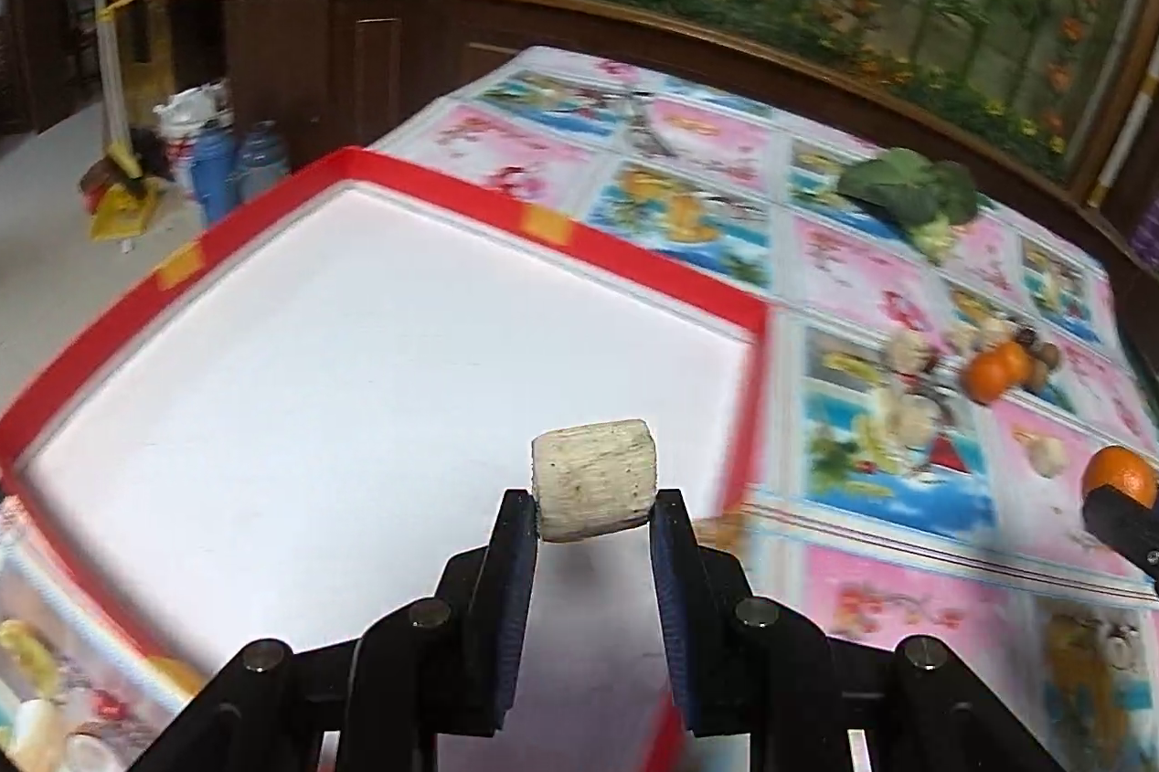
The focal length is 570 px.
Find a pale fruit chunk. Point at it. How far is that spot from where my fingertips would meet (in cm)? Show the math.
Where the fingertips would meet: pixel (591, 507), depth: about 13.1 cm
Pale fruit chunk: pixel (595, 480), depth: about 12.0 cm
Ahead = object depth - fingertip depth = 12.0 - 13.1 = -1.1 cm
Right of the fingertips: about 0.1 cm
Down from the fingertips: about -0.9 cm
Straight-line distance = sqrt(ahead^2 + right^2 + down^2) = sqrt((-1.1)^2 + 0.1^2 + (-0.9)^2) = 1.4 cm
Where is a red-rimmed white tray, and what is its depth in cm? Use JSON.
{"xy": [380, 181], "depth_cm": 29.2}
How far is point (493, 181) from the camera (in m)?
0.348
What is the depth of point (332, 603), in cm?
14.5
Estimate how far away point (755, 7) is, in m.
1.041
